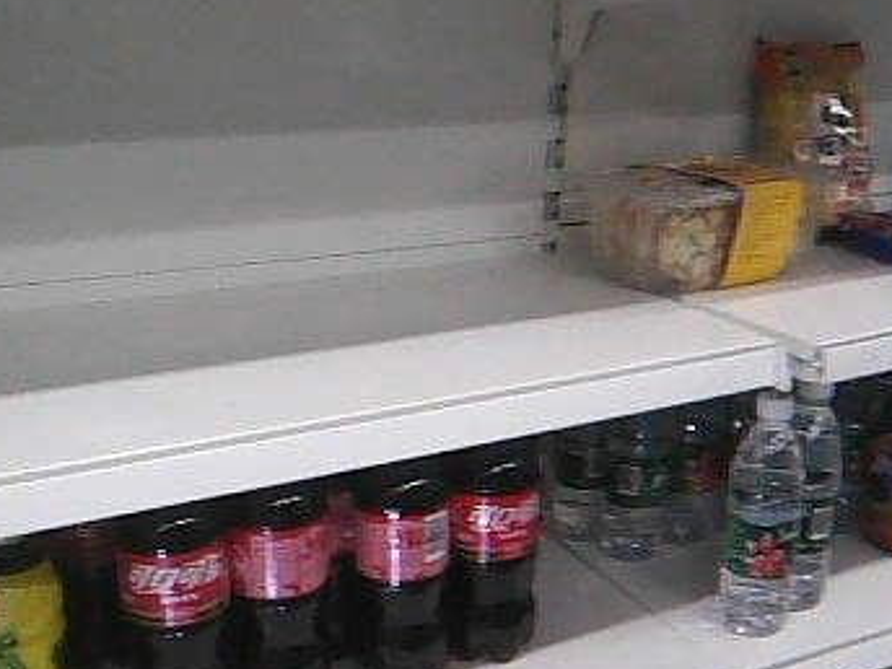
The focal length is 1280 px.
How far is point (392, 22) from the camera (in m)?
1.075
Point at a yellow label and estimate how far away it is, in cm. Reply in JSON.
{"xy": [774, 195], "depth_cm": 109.2}
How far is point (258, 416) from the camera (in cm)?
80.8
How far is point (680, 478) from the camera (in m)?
1.268
